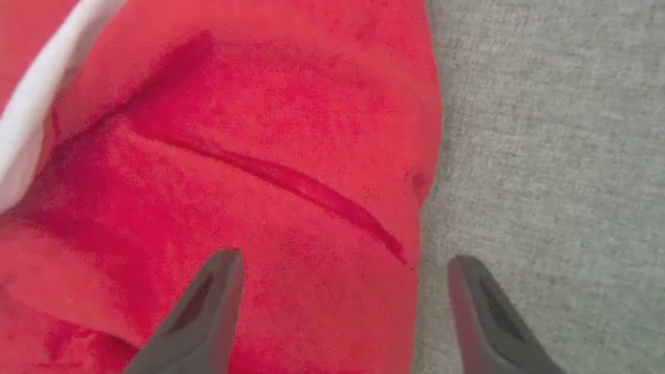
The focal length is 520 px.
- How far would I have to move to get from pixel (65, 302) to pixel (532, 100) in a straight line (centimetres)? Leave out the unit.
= 12.7
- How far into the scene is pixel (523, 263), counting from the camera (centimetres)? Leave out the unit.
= 12.7
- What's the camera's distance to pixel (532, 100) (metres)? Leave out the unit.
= 0.129
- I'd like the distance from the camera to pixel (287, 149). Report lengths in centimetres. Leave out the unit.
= 12.2
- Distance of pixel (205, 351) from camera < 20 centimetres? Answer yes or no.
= Yes.
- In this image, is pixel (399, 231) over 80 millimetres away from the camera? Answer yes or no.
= Yes.
